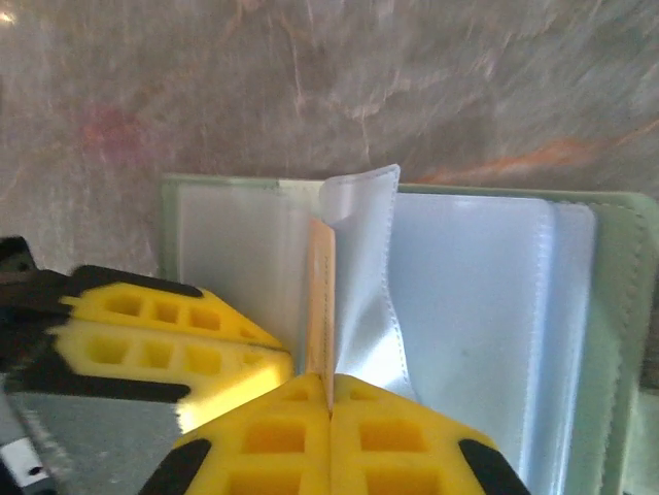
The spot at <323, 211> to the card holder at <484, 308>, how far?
approximately 5.8 cm
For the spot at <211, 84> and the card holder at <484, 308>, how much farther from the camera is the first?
approximately 6.7 cm
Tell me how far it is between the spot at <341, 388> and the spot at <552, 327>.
approximately 5.1 cm
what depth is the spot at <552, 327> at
approximately 9.3 cm
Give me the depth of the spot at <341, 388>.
approximately 8.3 cm
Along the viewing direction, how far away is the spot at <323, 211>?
approximately 13.1 cm
